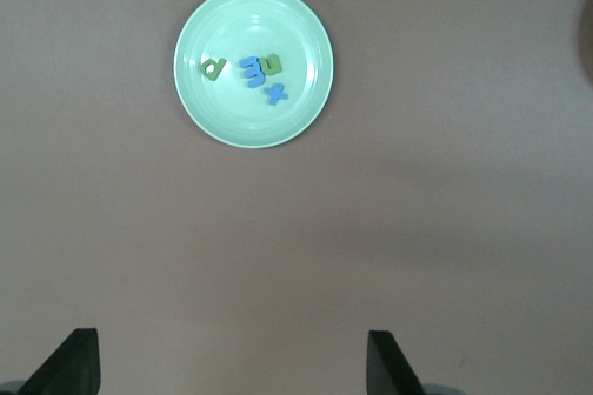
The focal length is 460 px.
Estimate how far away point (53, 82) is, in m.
0.604
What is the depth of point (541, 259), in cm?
63.5
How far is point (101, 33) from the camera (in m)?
0.592
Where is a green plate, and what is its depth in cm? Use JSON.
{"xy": [253, 55], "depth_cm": 58.8}
